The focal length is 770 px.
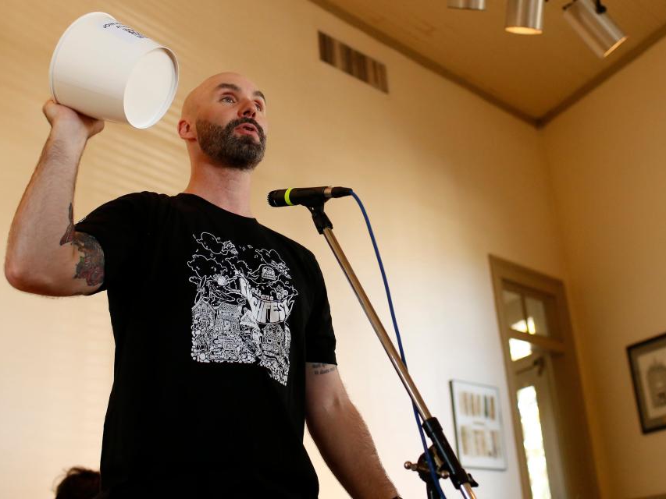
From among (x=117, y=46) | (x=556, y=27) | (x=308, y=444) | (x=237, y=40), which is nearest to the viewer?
(x=117, y=46)

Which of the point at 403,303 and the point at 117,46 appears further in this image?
the point at 403,303

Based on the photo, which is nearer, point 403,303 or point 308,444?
point 308,444

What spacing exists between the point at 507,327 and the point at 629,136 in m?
1.46

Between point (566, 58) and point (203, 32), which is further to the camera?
point (566, 58)

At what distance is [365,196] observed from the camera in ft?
12.5

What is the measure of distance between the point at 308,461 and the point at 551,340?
3.62m

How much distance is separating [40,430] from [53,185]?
58.7 inches

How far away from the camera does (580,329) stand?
15.5 ft

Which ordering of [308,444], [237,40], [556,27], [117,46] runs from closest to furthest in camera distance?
[117,46], [308,444], [237,40], [556,27]

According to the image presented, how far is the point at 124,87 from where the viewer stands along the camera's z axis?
1.17m

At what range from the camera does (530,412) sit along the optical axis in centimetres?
468

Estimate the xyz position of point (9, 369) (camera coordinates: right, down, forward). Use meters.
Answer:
(-0.98, 0.37, 2.34)

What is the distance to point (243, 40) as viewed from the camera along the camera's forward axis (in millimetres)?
3610

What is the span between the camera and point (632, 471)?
166 inches

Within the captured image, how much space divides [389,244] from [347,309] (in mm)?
536

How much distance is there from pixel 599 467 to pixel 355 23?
288 cm

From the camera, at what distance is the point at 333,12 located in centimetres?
422

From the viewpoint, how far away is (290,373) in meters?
1.36

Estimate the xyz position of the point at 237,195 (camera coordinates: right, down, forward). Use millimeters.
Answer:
(-196, -112, 1582)

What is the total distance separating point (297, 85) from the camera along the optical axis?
3781mm

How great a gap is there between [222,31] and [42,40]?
0.92m

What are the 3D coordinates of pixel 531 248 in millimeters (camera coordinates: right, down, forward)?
(1233, -7, 4740)
